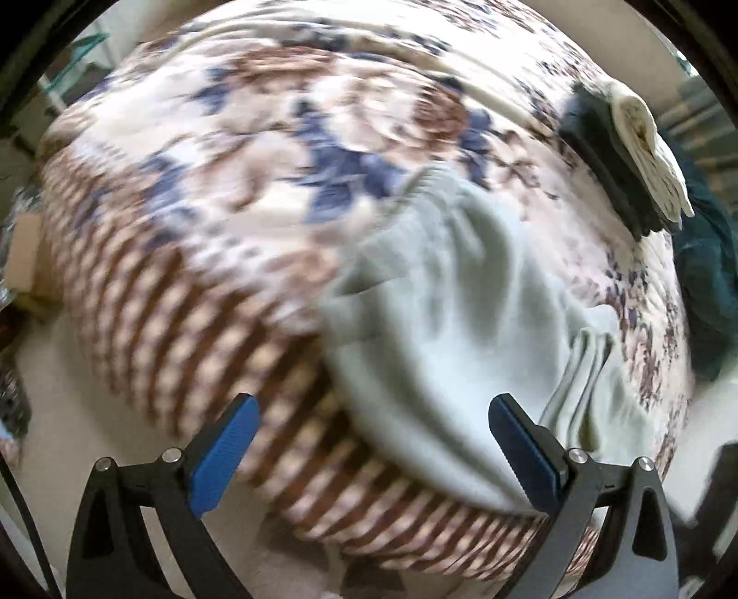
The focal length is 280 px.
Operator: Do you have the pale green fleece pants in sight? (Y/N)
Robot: Y.
